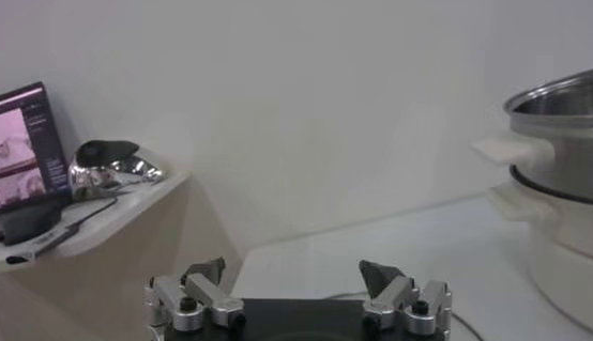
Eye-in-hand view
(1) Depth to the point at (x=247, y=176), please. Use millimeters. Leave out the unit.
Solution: 724
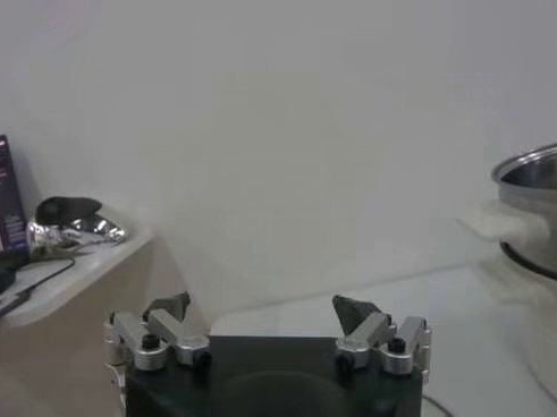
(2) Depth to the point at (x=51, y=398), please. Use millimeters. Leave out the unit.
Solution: 814
